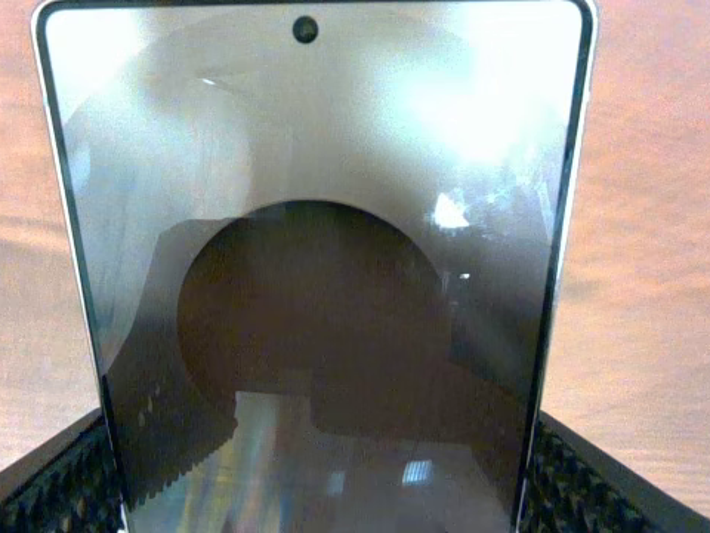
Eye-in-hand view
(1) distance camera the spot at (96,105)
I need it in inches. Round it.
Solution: Somewhere near 3in.
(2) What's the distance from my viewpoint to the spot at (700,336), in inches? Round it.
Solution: It's roughly 11in from the lens.
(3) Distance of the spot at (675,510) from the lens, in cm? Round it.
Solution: It's roughly 6cm from the lens.
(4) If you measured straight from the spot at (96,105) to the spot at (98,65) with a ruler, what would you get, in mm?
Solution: ~5mm
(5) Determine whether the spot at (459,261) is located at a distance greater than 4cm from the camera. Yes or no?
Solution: yes
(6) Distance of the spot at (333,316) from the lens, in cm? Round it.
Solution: I'd estimate 8cm.
